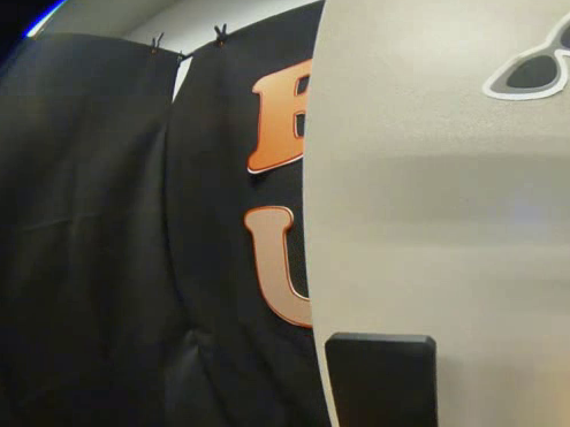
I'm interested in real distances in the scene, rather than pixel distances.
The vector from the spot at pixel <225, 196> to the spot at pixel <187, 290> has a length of 0.267 meters.
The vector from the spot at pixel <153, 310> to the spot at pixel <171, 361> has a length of 0.144 meters.
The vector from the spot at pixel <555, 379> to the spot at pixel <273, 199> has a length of 0.724 meters.
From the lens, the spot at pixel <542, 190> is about 0.100 meters away.
